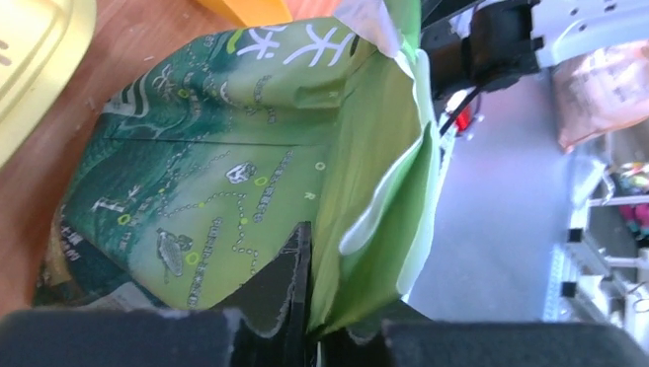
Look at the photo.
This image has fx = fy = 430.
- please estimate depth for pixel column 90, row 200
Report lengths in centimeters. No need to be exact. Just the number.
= 20
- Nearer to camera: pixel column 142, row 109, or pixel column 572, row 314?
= pixel column 142, row 109
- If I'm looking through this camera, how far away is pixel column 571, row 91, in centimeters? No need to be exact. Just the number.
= 80
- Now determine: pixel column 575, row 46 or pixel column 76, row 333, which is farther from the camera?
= pixel column 575, row 46
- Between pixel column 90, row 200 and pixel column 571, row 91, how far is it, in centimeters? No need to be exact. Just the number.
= 85
